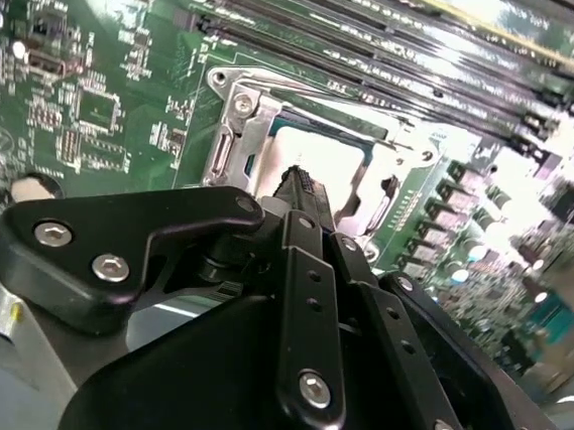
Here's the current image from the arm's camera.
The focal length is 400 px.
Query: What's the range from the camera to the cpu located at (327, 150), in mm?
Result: 169 mm.
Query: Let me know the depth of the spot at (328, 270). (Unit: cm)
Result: 10.2 cm.
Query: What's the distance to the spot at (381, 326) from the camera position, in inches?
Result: 3.6 in.
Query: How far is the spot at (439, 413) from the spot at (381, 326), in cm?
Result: 2.2 cm.
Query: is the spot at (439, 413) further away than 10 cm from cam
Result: Nope.
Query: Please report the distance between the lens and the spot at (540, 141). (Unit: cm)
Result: 16.4 cm.
